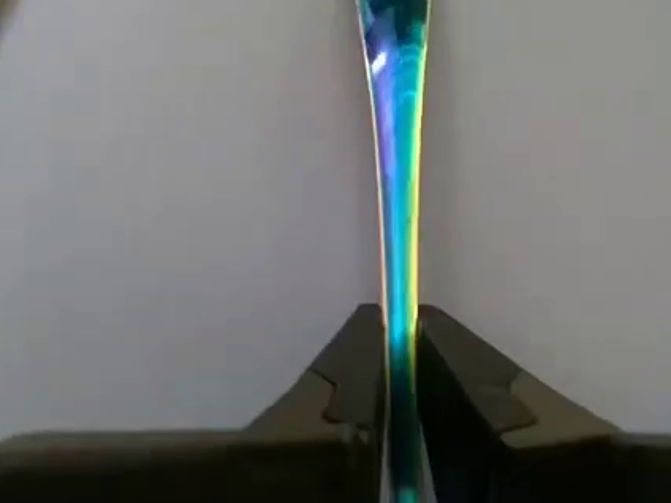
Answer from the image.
Operator: Need to know the nearer one: the spot at (241, 264) or the spot at (285, 467).
Robot: the spot at (285, 467)
Operator: From the camera, how far is the spot at (296, 230)? No need to be exact.
Robot: I'd say 0.12 metres.
Operator: 0.09 metres — is the spot at (603, 242) closer than that to the camera? (yes/no)
Robot: No
Operator: Find which of the spot at (241, 427) and the spot at (217, 29) lies farther from the camera.
Robot: The spot at (217, 29) lies farther out.
